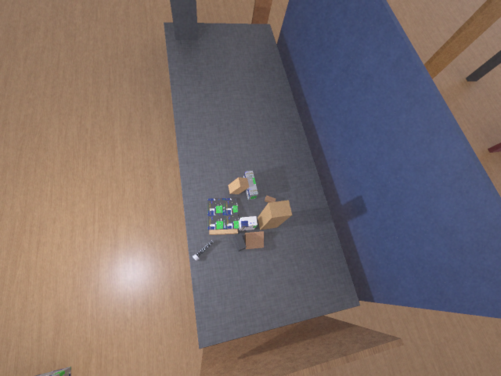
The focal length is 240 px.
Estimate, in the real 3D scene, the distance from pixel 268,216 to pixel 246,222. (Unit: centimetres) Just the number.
11

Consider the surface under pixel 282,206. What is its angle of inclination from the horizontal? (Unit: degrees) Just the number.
0

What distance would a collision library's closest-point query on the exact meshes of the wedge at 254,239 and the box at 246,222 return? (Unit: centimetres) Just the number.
2

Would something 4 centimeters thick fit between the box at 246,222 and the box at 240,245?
no

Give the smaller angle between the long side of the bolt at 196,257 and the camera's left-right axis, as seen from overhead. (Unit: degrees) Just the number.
46

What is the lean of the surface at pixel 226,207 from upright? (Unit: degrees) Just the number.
80

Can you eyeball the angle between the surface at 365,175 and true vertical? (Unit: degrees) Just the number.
0

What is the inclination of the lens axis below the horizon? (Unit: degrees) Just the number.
67

